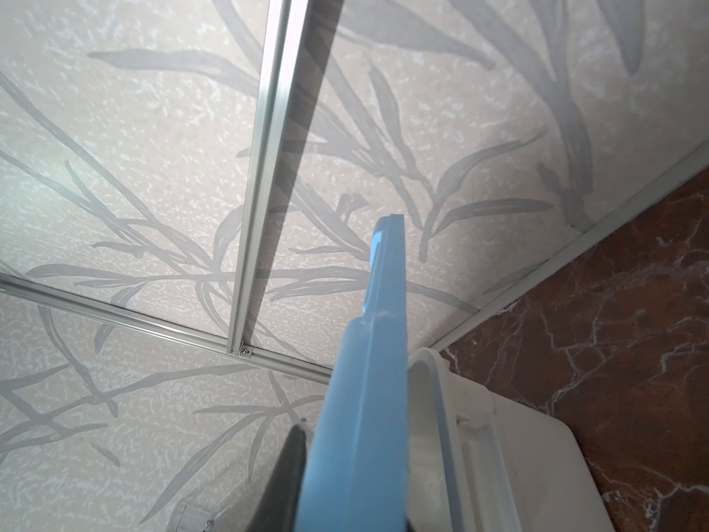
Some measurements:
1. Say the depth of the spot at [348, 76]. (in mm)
Roughly 300 millimetres from the viewpoint.
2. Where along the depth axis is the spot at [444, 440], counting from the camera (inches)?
Depth: 9.6 inches.
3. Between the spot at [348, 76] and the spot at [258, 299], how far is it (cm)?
Around 42.0 centimetres, point to point.
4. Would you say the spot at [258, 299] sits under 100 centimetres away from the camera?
Yes.
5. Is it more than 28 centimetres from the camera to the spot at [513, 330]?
Yes.
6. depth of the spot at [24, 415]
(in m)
About 0.526 metres from the camera.
